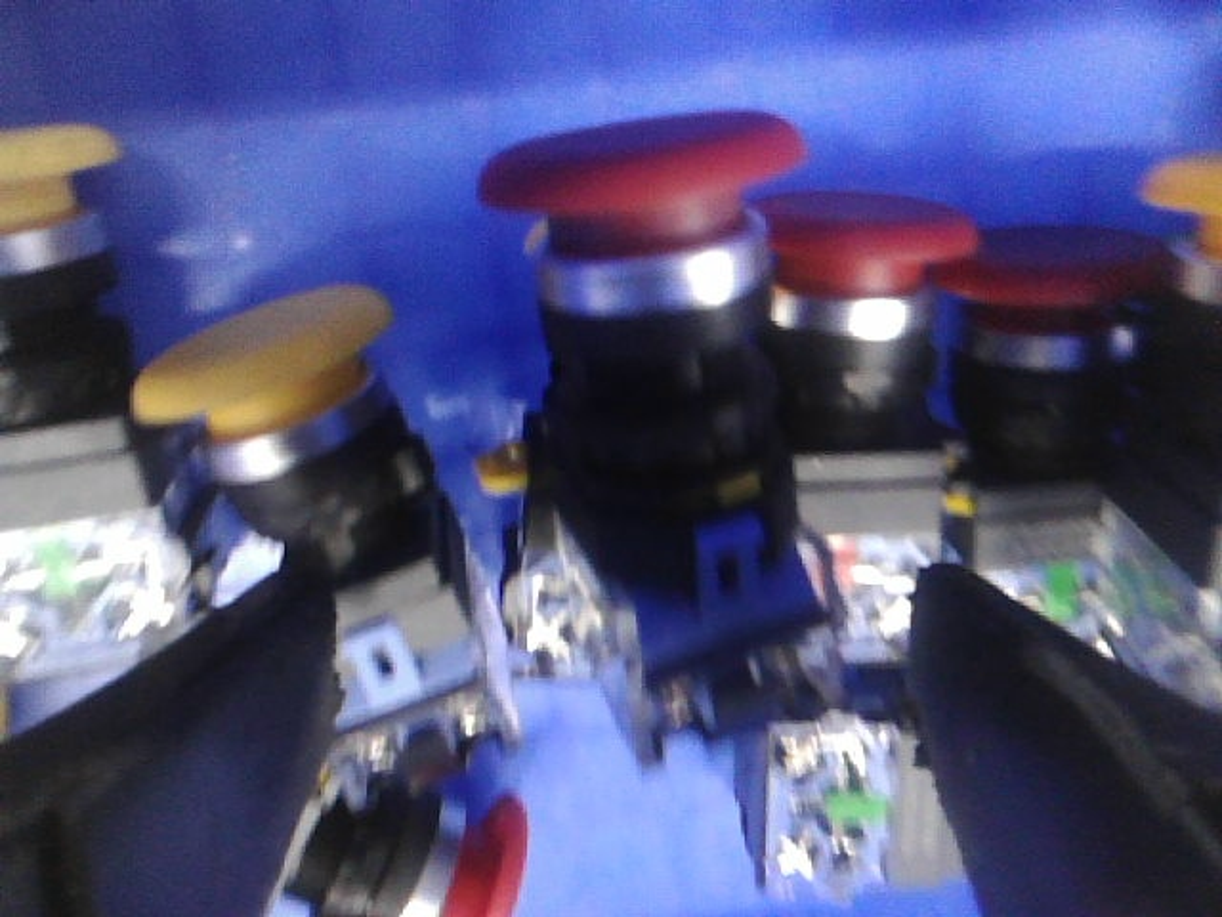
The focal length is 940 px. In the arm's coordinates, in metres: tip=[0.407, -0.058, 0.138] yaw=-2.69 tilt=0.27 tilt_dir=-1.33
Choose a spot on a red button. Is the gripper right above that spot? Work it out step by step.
Red button: pixel (648, 170)
Where the gripper would land: (599, 642)
Gap right in the image: about 0.001 m
Gap up in the image: about 0.063 m
Image right, in the arm's axes = (cos(yaw), sin(yaw)) = (cos(-2.69), sin(-2.69)) = (-0.900, -0.436)
Image up, in the arm's axes = (-sin(yaw), cos(yaw)) = (0.436, -0.900)
Move = gap right * image right + gap up * image up = 0.001 * (-0.900, -0.436) + 0.063 * (0.436, -0.900) = (0.027, -0.057) m
Target = tip + move = (0.407, -0.058) + (0.027, -0.057) = (0.434, -0.115) m
Distance to move = sqrt(0.027^2 + (-0.057)^2) = 0.063 m
Lined up (within 0.02 m)? 0.063 >= 0.02, so no
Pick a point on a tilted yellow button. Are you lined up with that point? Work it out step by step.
Tilted yellow button: pixel (260, 356)
Where the gripper would land: (599, 642)
Gap right in the image: about -0.046 m
Gap up in the image: about 0.039 m
Image right, in the arm's axes = (cos(yaw), sin(yaw)) = (cos(-2.69), sin(-2.69)) = (-0.900, -0.436)
Image up, in the arm's axes = (-sin(yaw), cos(yaw)) = (0.436, -0.900)
Move = gap right * image right + gap up * image up = -0.046 * (-0.900, -0.436) + 0.039 * (0.436, -0.900) = (0.058, -0.015) m
Target = tip + move = (0.407, -0.058) + (0.058, -0.015) = (0.465, -0.073) m
Distance to move = sqrt(0.058^2 + (-0.015)^2) = 0.060 m
Lined up (within 0.02 m)? 0.060 >= 0.02, so no
